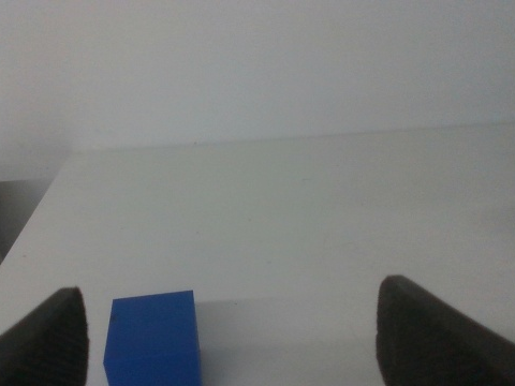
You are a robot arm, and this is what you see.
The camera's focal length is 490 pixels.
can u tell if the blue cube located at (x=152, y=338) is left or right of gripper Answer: Hmm, left.
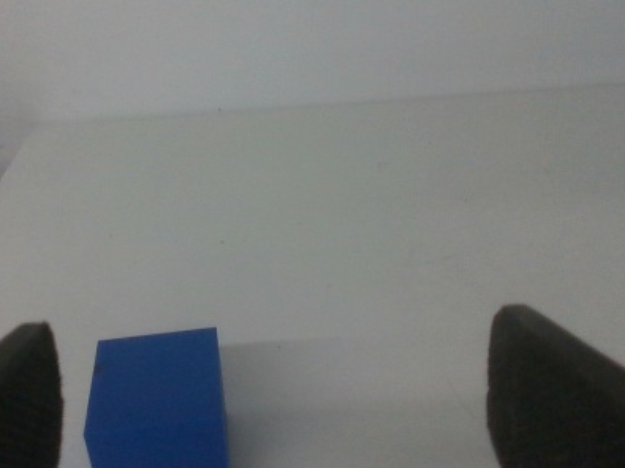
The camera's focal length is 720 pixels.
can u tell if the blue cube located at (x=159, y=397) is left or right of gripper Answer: Hmm, left.
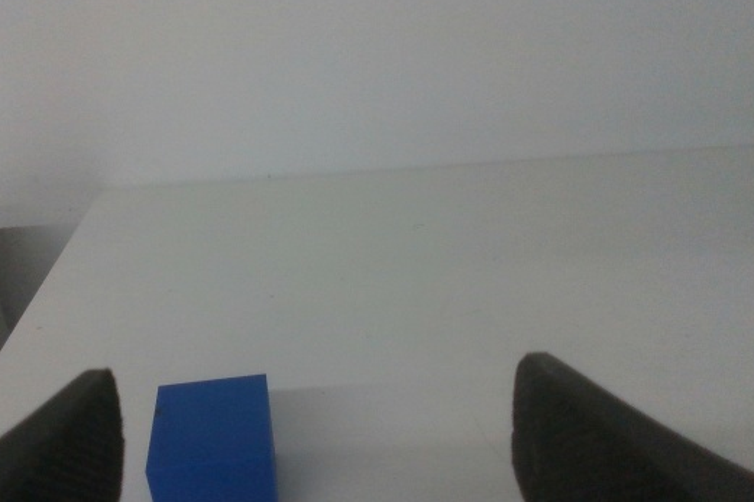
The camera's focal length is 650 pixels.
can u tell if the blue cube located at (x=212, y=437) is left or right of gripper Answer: Hmm, left.
